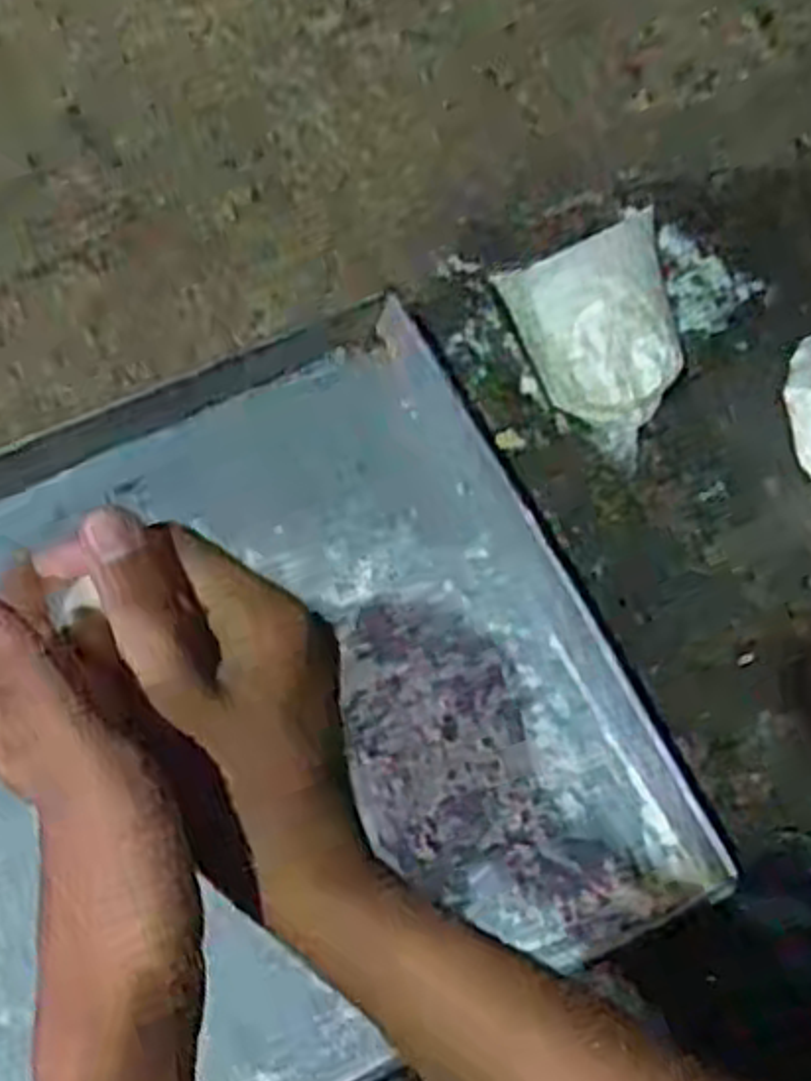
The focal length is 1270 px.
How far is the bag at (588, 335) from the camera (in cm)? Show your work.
Edges: (539, 260), (630, 462)
Physical span ≈ 13.9 cm
Span in pixels = √((630 - 539)² + (462 - 260)²) = 222 px
Distance = focal length · physical span / span in pixels = 1270 · 13.9 / 222 = 79.5 cm
